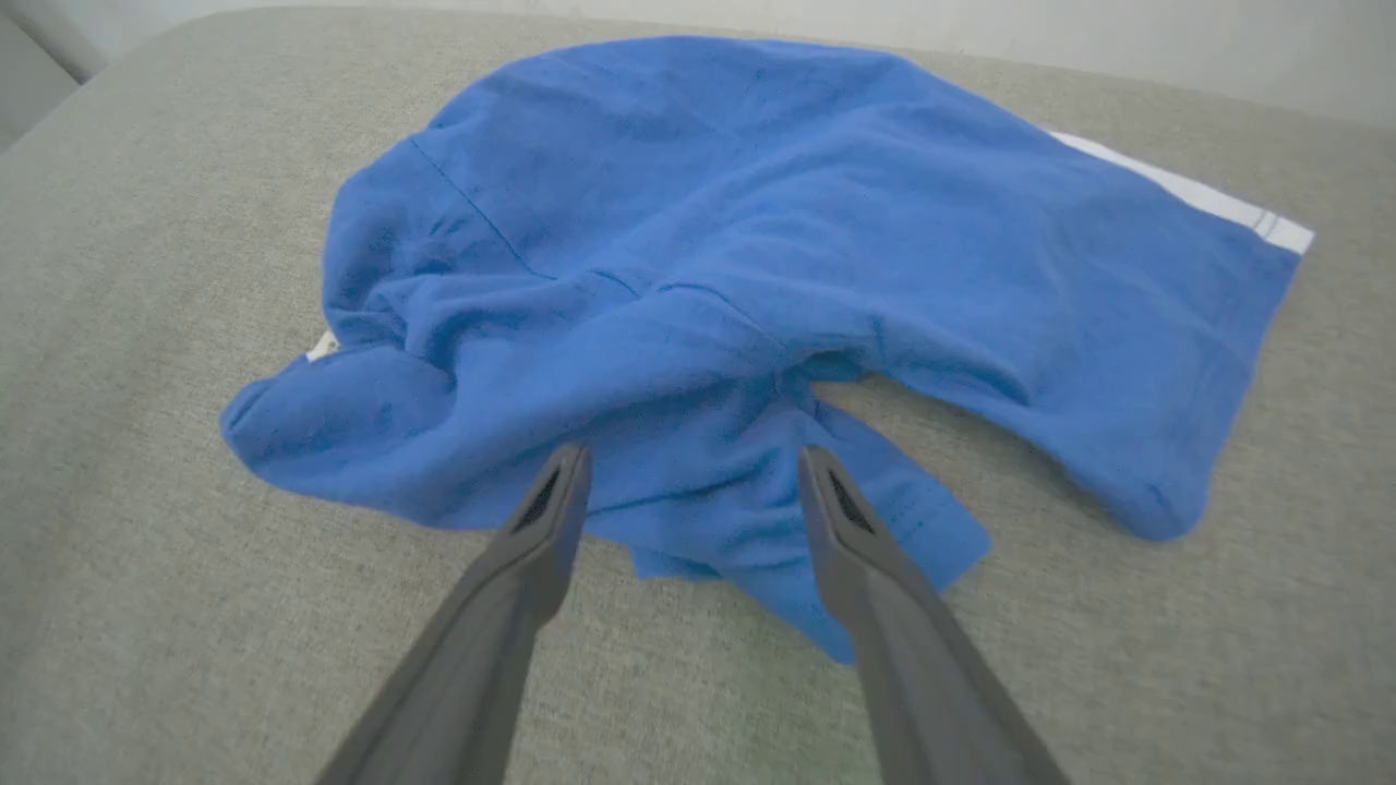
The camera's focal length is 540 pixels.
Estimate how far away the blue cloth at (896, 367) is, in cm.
16.7
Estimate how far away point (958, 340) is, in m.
0.141
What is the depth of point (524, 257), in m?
0.182
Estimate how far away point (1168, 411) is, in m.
0.148
